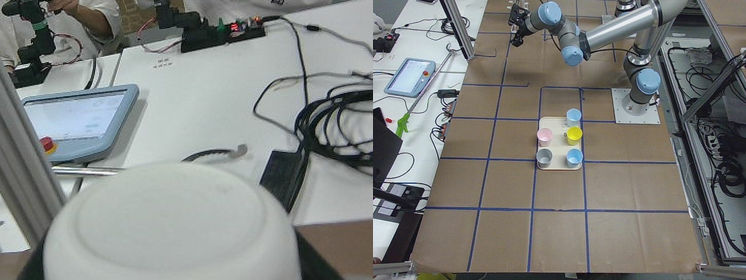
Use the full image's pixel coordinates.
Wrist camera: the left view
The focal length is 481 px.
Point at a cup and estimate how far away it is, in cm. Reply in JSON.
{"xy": [172, 247], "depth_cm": 11.6}
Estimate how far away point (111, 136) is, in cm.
87.2
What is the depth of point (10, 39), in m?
1.590
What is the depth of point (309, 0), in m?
1.303
